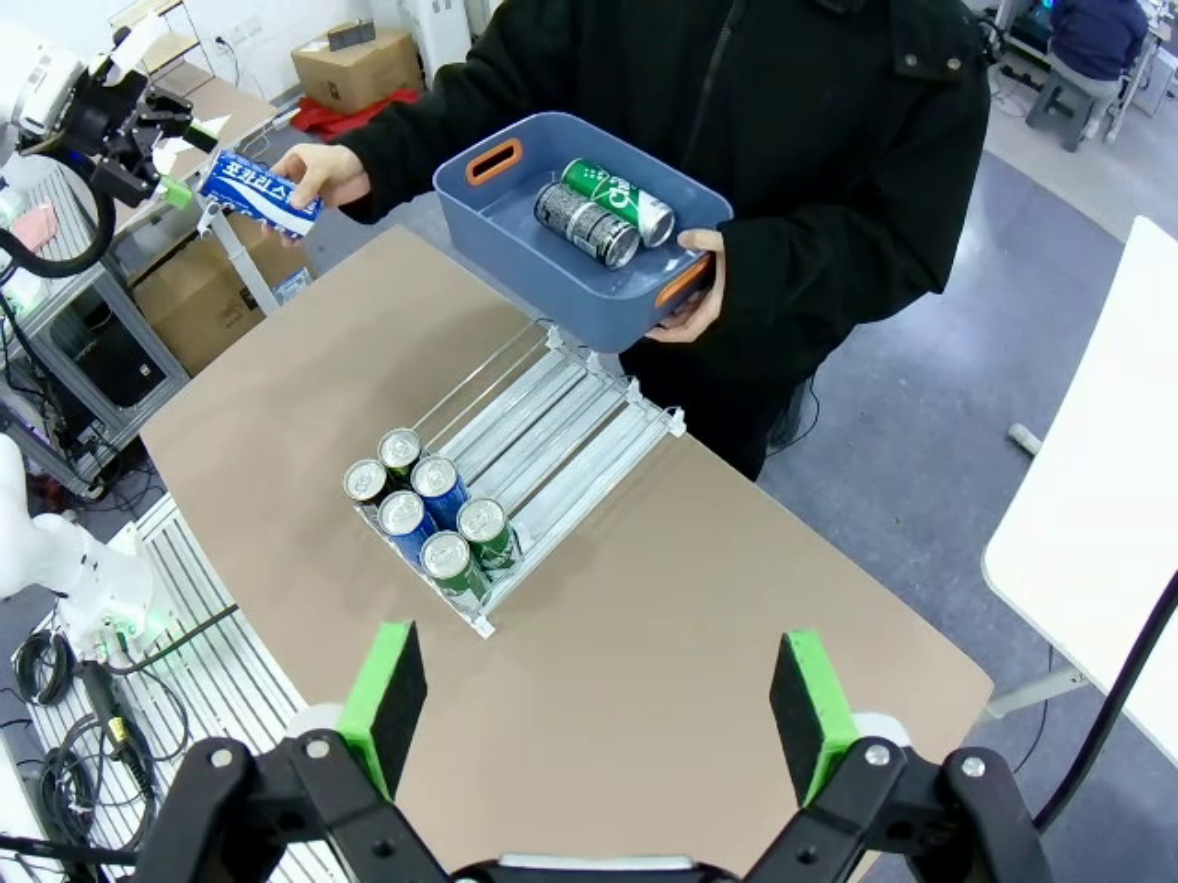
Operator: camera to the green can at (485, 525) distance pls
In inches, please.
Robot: 26.6
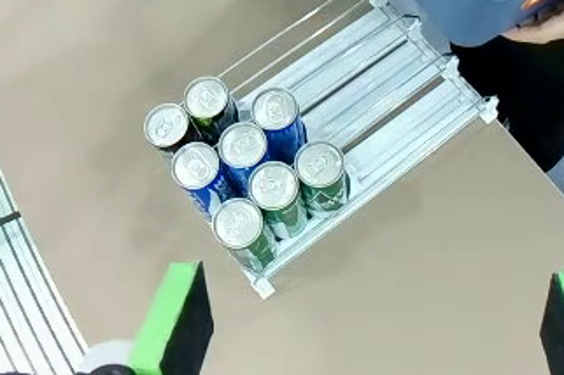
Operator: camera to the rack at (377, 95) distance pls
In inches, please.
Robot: 32.6
